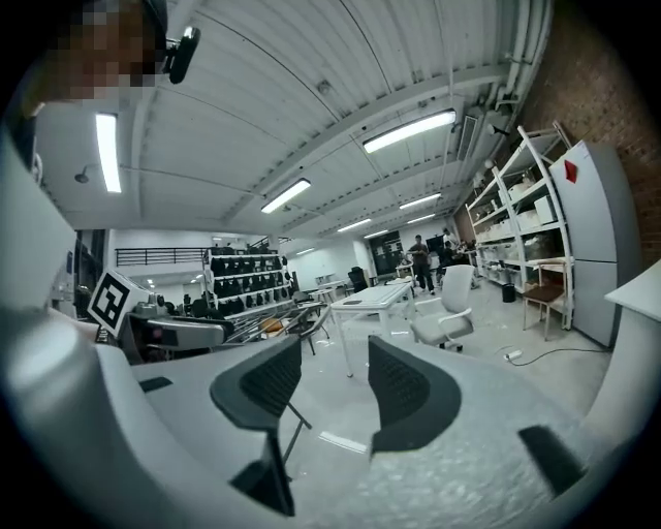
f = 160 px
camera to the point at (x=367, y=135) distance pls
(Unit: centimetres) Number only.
194.8
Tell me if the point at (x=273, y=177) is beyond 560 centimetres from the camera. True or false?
false
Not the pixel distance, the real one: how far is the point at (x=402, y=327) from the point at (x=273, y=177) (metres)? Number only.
3.254
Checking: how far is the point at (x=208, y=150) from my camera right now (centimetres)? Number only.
146.5
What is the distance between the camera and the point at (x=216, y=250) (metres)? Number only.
2.773
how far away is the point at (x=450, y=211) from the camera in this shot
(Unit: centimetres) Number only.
433.4
